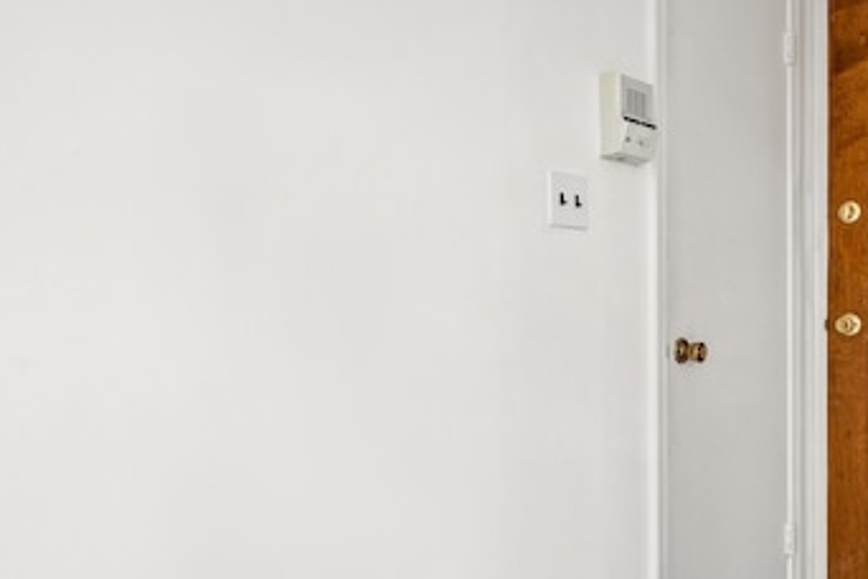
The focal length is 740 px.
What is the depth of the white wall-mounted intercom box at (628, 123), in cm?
171.8
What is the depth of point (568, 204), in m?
1.648
